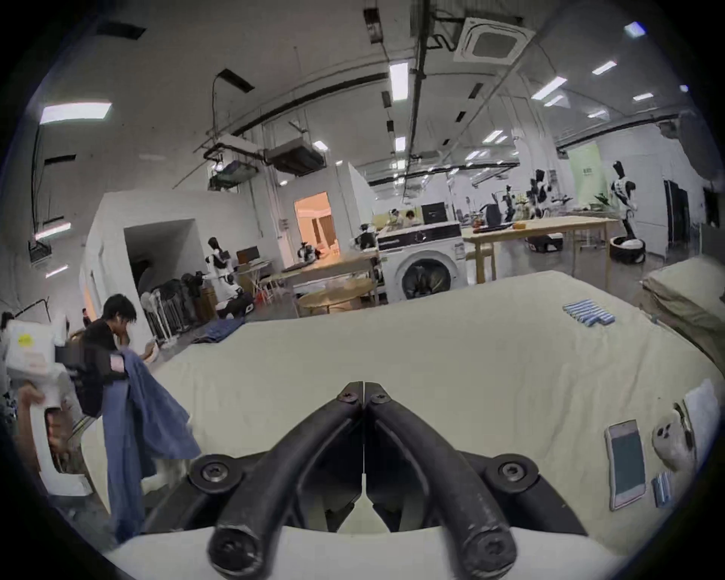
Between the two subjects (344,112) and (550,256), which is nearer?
(550,256)

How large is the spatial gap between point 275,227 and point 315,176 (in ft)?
6.516

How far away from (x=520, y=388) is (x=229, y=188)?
24.499 ft

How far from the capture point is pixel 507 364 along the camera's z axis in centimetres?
40.9

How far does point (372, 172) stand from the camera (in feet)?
27.812

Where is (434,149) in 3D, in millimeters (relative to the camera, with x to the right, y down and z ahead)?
(3048, -5979, 7565)

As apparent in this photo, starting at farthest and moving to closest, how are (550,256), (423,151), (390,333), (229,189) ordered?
(423,151) → (229,189) → (550,256) → (390,333)

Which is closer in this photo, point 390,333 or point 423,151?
point 390,333

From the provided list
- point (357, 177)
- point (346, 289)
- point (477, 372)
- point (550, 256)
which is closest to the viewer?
point (477, 372)

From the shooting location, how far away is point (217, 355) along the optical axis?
2.549 feet

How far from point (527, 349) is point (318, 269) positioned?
1.399m

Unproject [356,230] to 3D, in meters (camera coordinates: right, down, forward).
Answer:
(-0.186, -1.782, 6.298)

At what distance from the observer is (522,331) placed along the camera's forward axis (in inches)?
19.48

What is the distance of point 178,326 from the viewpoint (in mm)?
3541

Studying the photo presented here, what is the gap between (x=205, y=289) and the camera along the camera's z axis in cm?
405.9

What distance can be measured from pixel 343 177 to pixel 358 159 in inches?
134.12

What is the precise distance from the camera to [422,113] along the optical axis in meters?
6.463

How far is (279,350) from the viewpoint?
0.752 m

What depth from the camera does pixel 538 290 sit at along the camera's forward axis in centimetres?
68.1

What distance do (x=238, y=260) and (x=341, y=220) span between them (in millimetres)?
3189

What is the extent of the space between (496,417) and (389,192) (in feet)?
31.147

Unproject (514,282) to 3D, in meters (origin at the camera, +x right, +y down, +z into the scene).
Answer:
(0.692, -0.034, 0.818)

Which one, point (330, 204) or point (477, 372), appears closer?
point (477, 372)
